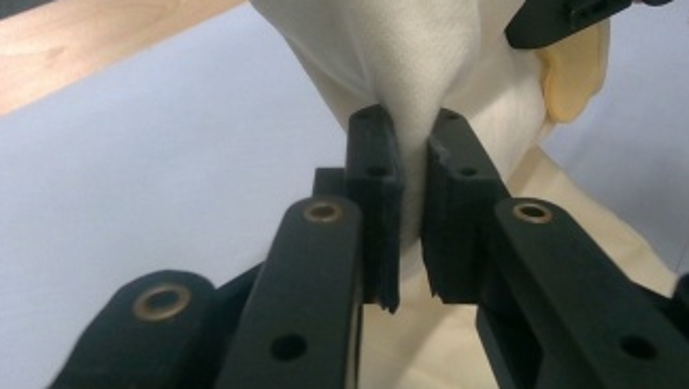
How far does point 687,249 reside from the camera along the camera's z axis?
0.776ft

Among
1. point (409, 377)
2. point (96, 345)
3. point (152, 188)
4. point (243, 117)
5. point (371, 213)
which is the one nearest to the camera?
point (96, 345)

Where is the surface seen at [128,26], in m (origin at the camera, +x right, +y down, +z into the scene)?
(-0.144, -0.113, 0.315)

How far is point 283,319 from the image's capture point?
5.7cm

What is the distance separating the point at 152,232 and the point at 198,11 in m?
0.19

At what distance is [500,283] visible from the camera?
0.08m

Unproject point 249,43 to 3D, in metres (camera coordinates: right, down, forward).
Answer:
(-0.058, -0.094, 0.289)

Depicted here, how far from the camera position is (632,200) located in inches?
9.92

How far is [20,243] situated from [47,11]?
19.2 cm

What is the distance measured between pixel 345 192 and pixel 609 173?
231 millimetres

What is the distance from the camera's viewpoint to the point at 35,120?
0.24m

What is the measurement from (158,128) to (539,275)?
223 millimetres

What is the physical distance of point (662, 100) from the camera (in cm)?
30.6

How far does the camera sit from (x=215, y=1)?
1.123 ft

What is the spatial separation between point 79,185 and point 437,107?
0.18 meters

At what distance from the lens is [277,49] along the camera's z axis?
0.946ft

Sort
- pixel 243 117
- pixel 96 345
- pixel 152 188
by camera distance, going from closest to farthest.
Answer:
pixel 96 345 < pixel 152 188 < pixel 243 117

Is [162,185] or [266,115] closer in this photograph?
[162,185]

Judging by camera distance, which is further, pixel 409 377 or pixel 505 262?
pixel 409 377

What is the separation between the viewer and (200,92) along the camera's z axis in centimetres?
26.1

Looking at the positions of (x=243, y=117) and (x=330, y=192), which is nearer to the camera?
(x=330, y=192)

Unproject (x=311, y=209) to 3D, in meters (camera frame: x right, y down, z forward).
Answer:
(-0.006, 0.003, 0.081)
